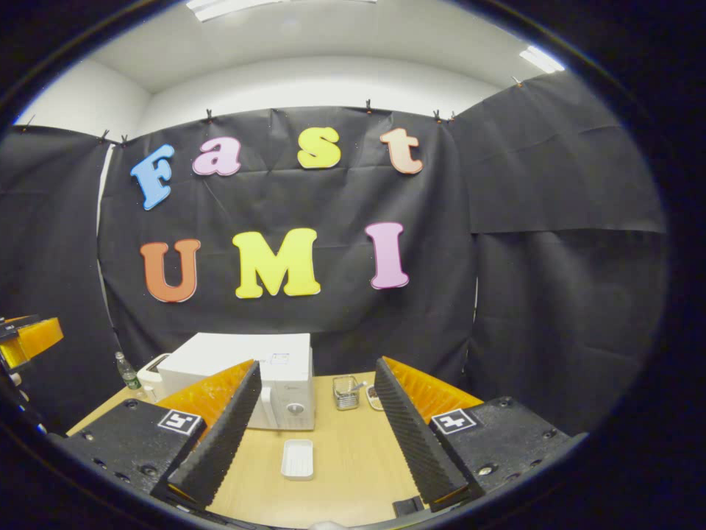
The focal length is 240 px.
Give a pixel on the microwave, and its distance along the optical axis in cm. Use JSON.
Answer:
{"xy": [271, 368], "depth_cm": 50.5}

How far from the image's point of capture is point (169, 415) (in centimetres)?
4.9

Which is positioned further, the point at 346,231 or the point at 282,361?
the point at 346,231

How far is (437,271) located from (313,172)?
75.2cm

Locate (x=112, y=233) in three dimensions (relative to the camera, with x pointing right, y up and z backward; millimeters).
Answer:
(-1133, 191, -661)

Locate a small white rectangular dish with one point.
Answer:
(298, 458)

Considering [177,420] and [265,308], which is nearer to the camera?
[177,420]

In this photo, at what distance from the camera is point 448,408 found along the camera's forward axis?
0.080 metres

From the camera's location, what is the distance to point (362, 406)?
0.649 metres

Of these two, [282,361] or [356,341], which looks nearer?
[282,361]

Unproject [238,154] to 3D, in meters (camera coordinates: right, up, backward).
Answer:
(-0.498, 0.589, -0.870)

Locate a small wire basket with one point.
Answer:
(343, 391)

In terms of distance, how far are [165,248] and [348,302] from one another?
0.866 m

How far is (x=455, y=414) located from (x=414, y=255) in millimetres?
995

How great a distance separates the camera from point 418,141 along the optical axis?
1.040 meters

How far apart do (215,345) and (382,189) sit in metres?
0.971

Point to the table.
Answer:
[351,472]

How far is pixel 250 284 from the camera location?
0.916 m

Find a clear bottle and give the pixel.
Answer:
[129, 372]

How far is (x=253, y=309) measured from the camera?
915 mm

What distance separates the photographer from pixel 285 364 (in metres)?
0.531

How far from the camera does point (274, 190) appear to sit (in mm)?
928
